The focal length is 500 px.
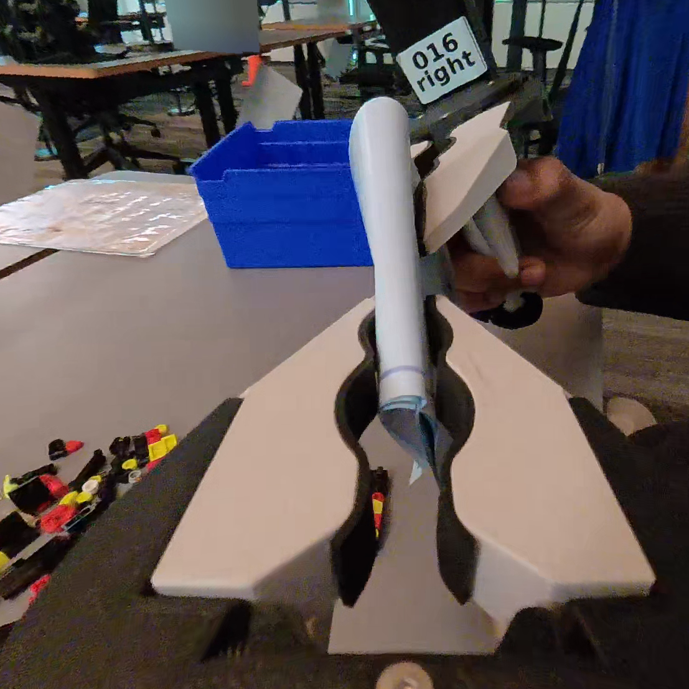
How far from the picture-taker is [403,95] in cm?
392.4

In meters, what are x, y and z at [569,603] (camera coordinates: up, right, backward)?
(-0.032, 0.029, -0.059)

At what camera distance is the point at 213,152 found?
0.528 m

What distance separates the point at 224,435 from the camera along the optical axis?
91mm

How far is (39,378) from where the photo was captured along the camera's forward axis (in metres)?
0.411

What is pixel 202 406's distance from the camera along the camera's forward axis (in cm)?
36.5

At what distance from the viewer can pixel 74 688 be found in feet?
0.191

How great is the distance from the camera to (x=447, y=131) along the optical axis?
23.2 cm

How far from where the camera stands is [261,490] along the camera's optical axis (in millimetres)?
79

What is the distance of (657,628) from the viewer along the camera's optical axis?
0.178ft

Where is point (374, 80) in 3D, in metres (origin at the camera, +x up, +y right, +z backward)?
(1.787, 0.239, -3.436)

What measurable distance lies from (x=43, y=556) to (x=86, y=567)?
0.798 feet

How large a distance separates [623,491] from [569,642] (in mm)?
25

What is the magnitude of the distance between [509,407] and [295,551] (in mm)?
46

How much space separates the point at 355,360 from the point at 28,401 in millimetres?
360

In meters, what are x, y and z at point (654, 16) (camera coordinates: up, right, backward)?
(1.084, 1.032, -1.542)

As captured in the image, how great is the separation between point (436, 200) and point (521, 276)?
0.345 feet
